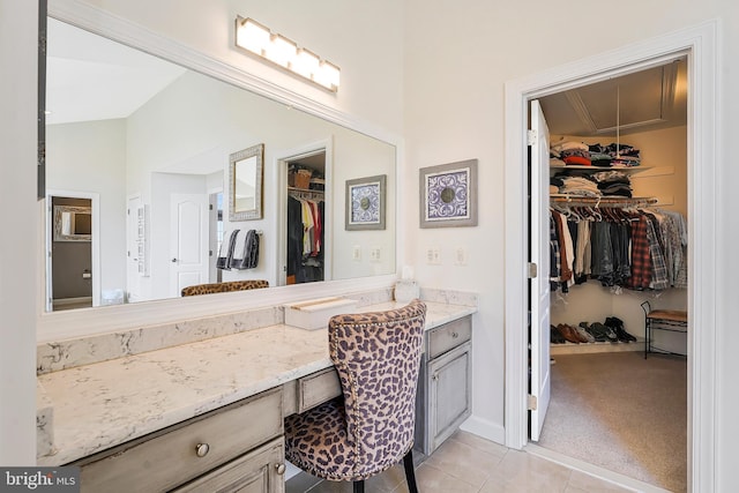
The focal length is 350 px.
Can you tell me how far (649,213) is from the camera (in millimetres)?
3572

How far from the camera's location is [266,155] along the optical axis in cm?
171

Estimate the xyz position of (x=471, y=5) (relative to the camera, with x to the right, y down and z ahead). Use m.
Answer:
(0.65, -1.54, 2.21)

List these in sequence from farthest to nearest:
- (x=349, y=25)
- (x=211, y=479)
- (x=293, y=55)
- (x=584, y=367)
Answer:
(x=584, y=367)
(x=349, y=25)
(x=293, y=55)
(x=211, y=479)

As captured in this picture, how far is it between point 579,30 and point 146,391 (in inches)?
96.6

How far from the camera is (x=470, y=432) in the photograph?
2.17 metres

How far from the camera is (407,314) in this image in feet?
4.24

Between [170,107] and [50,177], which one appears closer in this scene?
[50,177]

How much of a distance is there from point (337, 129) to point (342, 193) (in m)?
0.38

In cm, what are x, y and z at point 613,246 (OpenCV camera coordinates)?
(251, 0, 357)

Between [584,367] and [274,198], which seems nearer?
[274,198]

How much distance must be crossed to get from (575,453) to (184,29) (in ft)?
9.38

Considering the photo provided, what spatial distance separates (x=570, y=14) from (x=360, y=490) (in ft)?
8.16

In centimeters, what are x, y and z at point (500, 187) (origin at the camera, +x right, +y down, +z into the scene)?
(78, -35, 207)

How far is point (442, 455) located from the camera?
1951 millimetres

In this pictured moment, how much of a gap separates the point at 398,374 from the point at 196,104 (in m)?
1.37

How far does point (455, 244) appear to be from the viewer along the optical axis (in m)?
2.26

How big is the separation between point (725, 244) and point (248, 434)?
1966 mm

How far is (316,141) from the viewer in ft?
6.40

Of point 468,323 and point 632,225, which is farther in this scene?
point 632,225

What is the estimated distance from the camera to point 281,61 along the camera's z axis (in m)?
1.70

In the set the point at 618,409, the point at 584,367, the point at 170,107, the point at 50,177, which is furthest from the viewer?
the point at 584,367

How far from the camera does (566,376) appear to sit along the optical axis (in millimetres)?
3098
